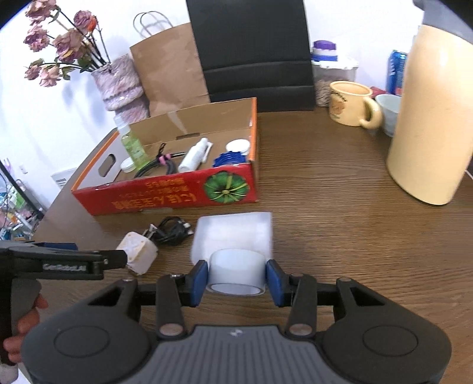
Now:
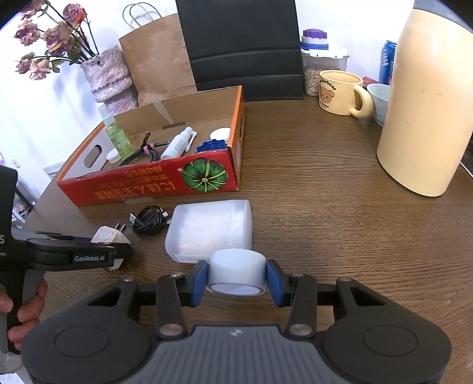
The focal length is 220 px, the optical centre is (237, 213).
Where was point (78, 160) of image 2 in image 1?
[92, 169]
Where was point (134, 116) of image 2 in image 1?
[149, 126]
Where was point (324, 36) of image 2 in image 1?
[334, 47]
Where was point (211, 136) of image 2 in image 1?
[227, 148]
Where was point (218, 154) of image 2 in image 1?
[240, 168]
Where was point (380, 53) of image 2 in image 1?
[386, 62]
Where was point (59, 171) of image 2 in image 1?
[73, 180]
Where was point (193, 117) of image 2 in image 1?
[208, 127]
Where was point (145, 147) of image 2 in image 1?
[161, 157]
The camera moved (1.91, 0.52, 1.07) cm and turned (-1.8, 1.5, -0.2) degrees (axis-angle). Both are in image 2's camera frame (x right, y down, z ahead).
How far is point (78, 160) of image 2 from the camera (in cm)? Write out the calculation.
Same point in image 1: (92, 169)
Lens distortion: too large to triangulate
Estimated depth ≈ 34.8 cm
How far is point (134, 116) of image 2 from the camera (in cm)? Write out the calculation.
Same point in image 1: (149, 126)
Lens distortion: too large to triangulate
Estimated depth ≈ 43.4 cm
